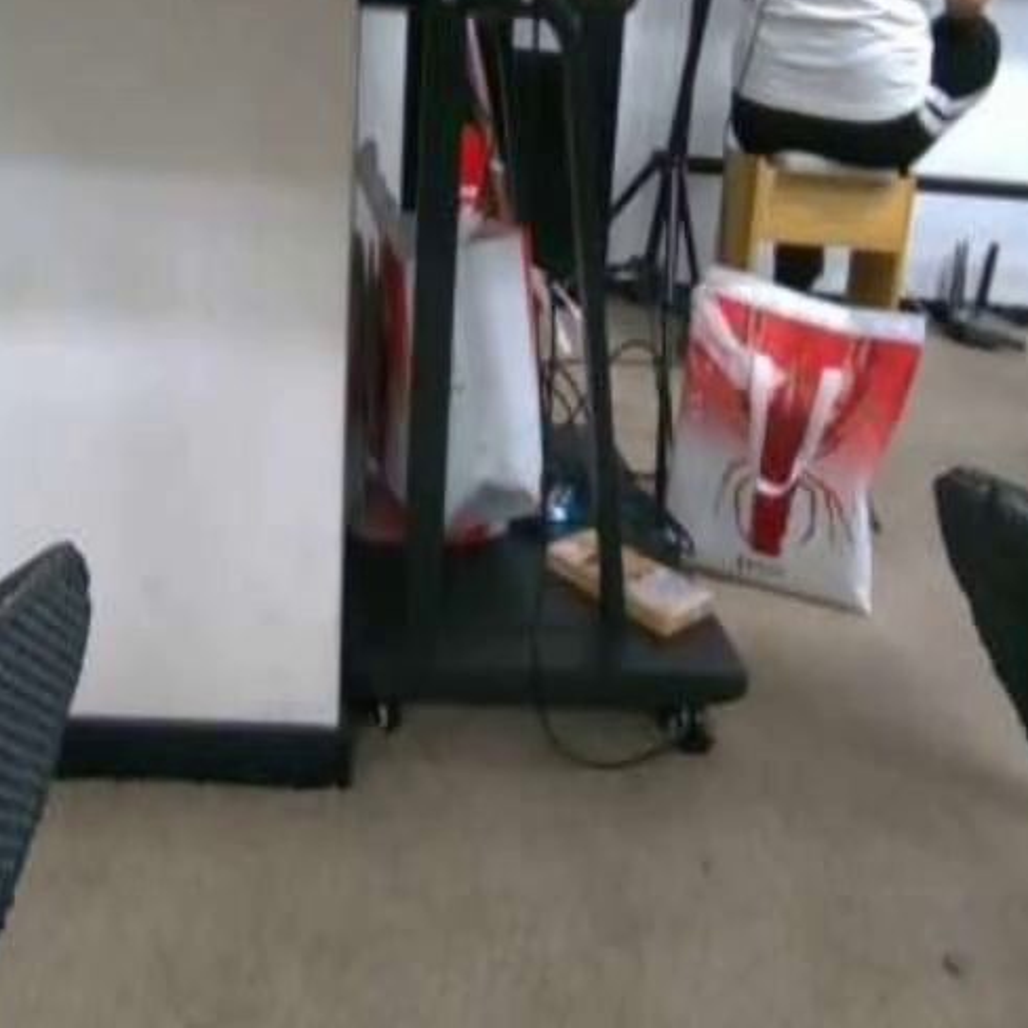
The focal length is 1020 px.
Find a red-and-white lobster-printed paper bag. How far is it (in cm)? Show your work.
Pixel: (795, 380)
Opposite edges: (678, 417), (880, 458)
Size in pixels = sqrt((880 - 678)^2 + (458 - 417)^2) = 206 px
Physical size ≈ 26.3 cm
Depth = focal length * physical size / size in pixels = 1020 * 26.3 / 206 = 130.2 cm
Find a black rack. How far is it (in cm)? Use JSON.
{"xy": [443, 626], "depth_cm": 108.8}
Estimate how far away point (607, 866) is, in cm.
91.7
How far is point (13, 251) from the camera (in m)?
0.844
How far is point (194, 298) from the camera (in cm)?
86.4
